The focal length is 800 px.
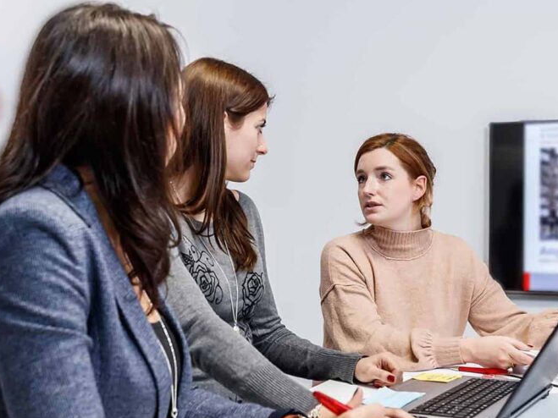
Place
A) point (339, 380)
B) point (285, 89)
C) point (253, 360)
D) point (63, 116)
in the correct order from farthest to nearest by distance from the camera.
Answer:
point (285, 89), point (339, 380), point (253, 360), point (63, 116)

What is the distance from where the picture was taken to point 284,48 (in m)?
3.59

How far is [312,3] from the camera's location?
11.9 feet

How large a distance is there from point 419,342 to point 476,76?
191cm

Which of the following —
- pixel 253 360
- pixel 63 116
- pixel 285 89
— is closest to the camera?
pixel 63 116

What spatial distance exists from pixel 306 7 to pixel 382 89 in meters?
0.51

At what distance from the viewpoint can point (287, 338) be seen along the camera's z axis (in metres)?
1.89

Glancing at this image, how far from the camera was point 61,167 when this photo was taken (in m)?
0.95

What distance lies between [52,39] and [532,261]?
2.73 m

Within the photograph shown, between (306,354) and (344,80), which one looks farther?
(344,80)

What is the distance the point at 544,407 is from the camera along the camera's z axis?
1.40m

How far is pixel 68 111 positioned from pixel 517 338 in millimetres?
1560

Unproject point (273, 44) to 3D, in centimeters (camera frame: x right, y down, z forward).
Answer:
(-2, -72, 355)

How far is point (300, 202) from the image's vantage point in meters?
3.60

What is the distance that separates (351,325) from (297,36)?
1.89 meters

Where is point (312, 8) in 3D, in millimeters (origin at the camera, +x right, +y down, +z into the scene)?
(153, -894, 3615)

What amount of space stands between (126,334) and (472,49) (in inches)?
111

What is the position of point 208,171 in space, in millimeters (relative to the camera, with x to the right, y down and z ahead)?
(-158, -84, 1814)

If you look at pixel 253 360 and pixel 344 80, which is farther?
pixel 344 80

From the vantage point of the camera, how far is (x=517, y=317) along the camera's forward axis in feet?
7.39

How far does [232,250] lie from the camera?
1.84 meters

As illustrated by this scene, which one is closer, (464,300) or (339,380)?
(339,380)

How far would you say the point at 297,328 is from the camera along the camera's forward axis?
11.7ft
